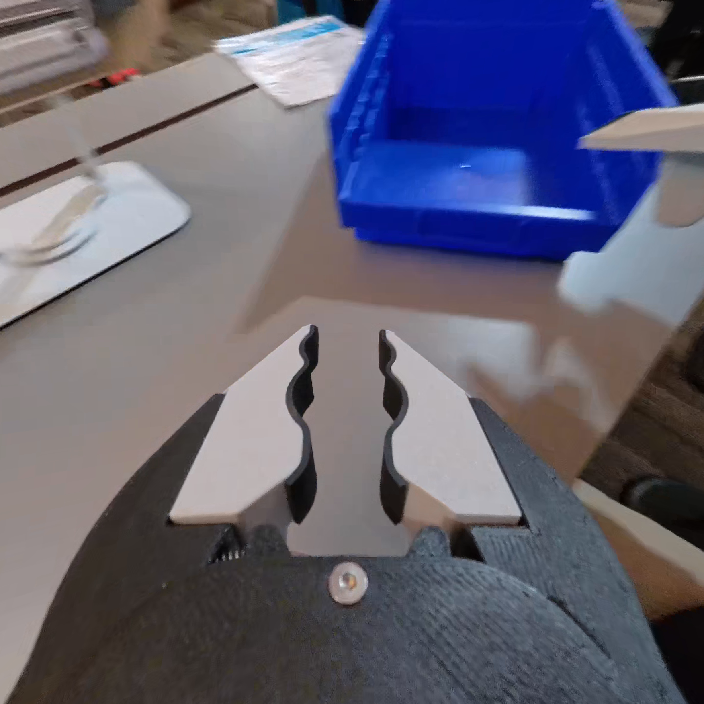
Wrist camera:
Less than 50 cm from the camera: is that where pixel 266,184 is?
yes
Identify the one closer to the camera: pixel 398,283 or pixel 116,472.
pixel 116,472
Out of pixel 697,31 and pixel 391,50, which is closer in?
pixel 391,50
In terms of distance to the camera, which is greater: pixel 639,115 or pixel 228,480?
pixel 639,115
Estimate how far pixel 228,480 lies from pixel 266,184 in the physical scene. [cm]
36.5 cm
